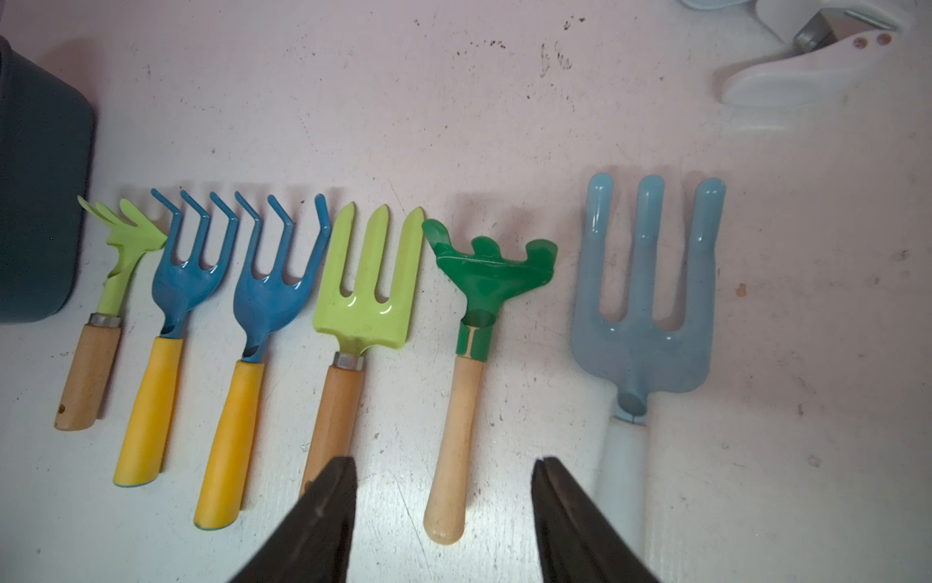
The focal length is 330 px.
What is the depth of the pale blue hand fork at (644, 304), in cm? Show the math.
Actual span ~ 11.6 cm
Edges: (634, 417), (656, 176)
Span in pixels = sqrt((656 - 634)**2 + (417 - 176)**2) = 242 px
Depth = focal length * actual span / span in pixels = 330 * 11.6 / 242 = 15.8 cm
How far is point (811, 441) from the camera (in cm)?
15.3
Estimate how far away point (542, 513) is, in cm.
8.8
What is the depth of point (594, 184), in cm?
18.1
